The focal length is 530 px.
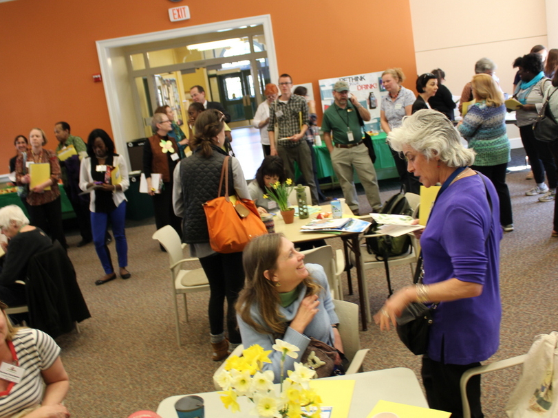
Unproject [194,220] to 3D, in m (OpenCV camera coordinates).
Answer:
(-0.51, 0.07, 3.19)

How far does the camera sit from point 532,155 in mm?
6000

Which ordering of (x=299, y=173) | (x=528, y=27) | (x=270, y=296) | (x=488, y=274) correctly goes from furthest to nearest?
1. (x=528, y=27)
2. (x=299, y=173)
3. (x=270, y=296)
4. (x=488, y=274)

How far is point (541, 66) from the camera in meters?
5.30

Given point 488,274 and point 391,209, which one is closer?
point 488,274

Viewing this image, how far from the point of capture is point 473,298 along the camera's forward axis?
1697 millimetres

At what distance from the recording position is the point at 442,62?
8.92 m

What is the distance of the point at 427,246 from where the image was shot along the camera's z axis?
67.7 inches

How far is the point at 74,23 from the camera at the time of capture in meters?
8.19

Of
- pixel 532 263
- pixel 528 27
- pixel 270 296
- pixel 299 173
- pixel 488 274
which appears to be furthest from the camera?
pixel 528 27

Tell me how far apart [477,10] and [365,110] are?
449 cm

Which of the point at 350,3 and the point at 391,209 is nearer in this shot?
the point at 391,209

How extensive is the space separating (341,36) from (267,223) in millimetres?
5489

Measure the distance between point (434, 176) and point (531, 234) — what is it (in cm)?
369

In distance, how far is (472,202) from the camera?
1612 millimetres

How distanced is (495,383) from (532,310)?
95 cm

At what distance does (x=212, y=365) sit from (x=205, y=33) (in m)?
6.43

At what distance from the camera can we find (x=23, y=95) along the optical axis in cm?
837

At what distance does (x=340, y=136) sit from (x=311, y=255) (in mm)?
2954

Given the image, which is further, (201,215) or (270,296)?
(201,215)

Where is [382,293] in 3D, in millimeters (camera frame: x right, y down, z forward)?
(814, 660, 4142)

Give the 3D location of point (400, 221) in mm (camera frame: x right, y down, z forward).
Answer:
(623, 62, 2716)

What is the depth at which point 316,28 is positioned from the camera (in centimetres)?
814
